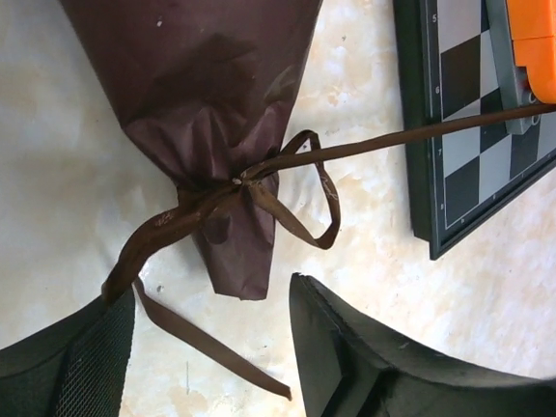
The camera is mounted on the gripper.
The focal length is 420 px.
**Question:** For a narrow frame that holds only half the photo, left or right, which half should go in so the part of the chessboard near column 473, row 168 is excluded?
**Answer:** left

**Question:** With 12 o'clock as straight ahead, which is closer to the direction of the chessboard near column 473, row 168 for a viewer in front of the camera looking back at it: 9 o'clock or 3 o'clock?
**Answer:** 9 o'clock

